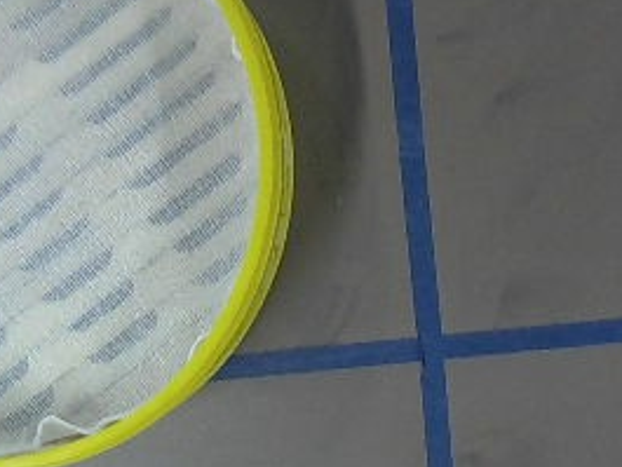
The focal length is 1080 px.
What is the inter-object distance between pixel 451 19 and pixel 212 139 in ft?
0.344

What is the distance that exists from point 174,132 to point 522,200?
13.6 centimetres

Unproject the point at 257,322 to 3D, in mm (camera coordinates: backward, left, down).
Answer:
(-429, 21, 35)

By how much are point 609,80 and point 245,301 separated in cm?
16.8

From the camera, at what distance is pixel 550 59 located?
0.421 m

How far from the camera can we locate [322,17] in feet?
1.391

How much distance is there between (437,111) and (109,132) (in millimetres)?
124

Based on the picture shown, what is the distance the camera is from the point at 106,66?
15.64 inches

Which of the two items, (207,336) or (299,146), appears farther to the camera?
(299,146)

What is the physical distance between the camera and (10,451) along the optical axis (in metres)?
0.387

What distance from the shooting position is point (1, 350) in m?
0.403

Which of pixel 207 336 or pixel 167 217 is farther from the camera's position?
pixel 167 217

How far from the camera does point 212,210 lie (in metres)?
0.395

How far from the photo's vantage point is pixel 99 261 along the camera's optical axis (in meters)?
0.400

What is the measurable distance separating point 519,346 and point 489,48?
11.6cm

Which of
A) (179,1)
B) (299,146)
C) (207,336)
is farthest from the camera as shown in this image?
(299,146)

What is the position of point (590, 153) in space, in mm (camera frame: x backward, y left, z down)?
(-422, -108, -31)

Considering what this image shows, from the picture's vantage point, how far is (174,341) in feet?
1.305

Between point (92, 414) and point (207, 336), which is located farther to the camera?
point (92, 414)

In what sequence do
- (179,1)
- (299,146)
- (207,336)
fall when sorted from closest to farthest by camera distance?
1. (207,336)
2. (179,1)
3. (299,146)

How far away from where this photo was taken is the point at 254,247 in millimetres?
364

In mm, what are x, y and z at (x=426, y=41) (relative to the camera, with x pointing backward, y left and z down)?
(-423, -44, -73)

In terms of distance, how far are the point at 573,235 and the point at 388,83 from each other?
0.093 m
